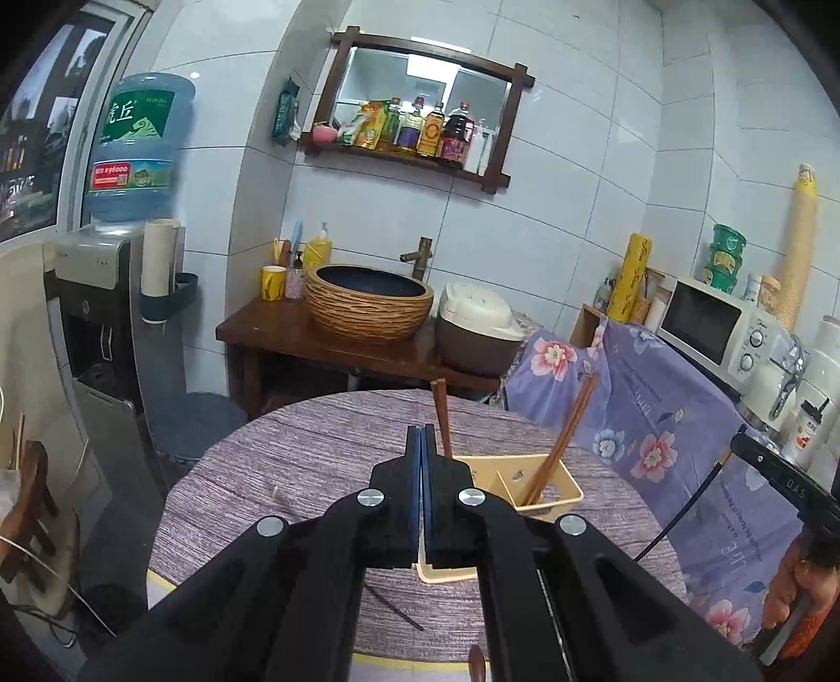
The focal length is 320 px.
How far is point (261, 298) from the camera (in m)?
1.00
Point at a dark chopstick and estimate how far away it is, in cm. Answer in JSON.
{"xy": [394, 609], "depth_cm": 26.4}
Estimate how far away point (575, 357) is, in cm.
86.2
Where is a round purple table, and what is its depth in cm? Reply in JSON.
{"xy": [294, 467], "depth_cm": 41.9}
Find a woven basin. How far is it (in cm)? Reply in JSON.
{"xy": [367, 302], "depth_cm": 78.7}
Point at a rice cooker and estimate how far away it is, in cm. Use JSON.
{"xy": [477, 336], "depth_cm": 77.9}
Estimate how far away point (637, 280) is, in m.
1.02
